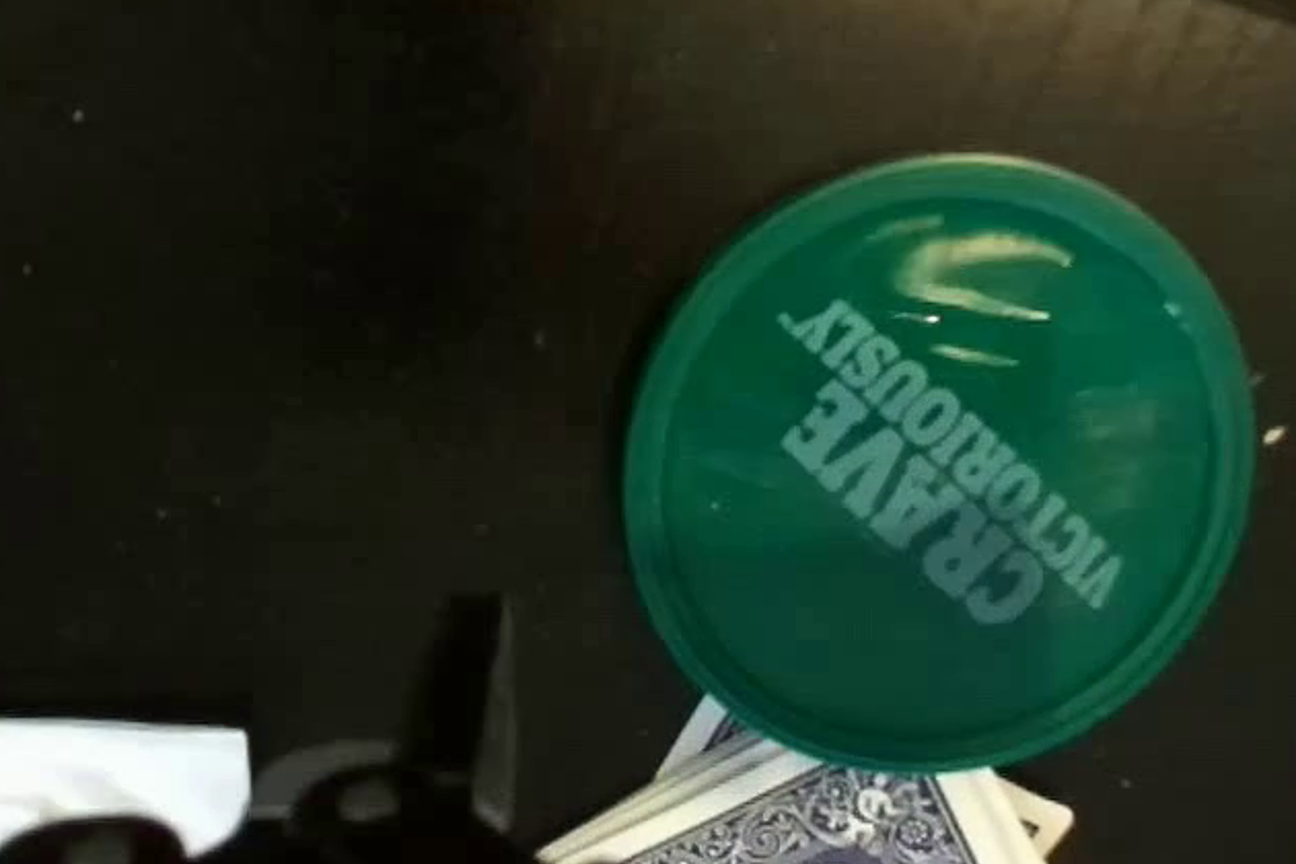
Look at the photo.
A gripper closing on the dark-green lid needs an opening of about 0.088 m.
